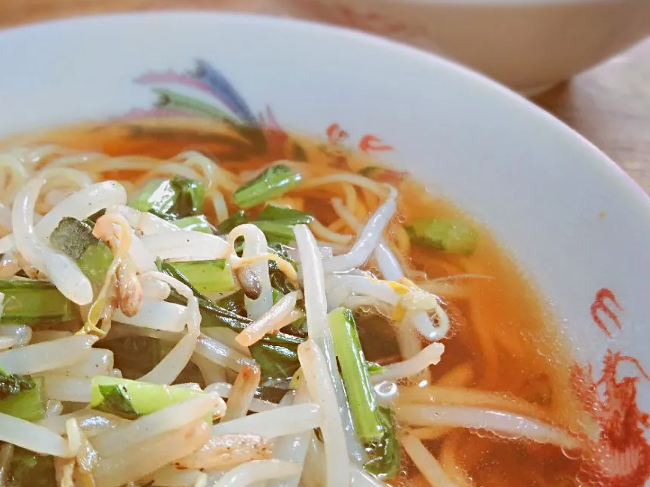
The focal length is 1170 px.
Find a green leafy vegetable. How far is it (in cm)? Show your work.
Position in the image: (363, 397)
Opposite edges: (335, 309), (388, 476)
Span in pixels = sqrt((388 - 335)**2 + (476 - 309)**2) = 175 px
Physical span ~ 3.2 cm
Distance from the camera = focal length * physical span / span in pixels = 1170 * 3.2 / 175 = 21.4 cm
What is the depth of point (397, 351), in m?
0.230
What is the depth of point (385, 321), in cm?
23.3
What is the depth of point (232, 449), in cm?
19.8
